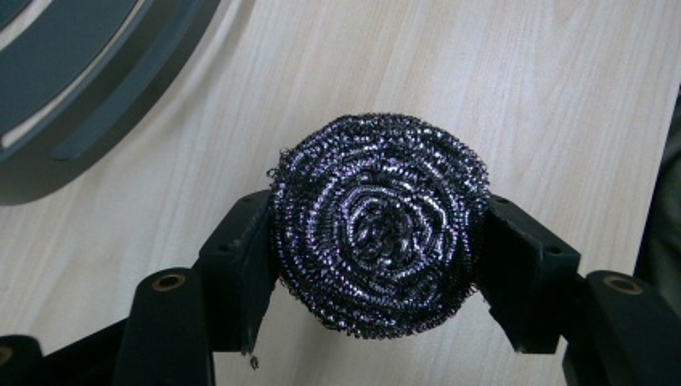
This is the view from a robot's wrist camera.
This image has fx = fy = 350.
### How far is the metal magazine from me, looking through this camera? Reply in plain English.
I can't see the metal magazine here.

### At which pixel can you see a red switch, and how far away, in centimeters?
There isn't a red switch in this view.

### Who's farther from the camera here, the scourer or the spot at pixel [153, 253]? Reply in plain English.
Probably the spot at pixel [153, 253].

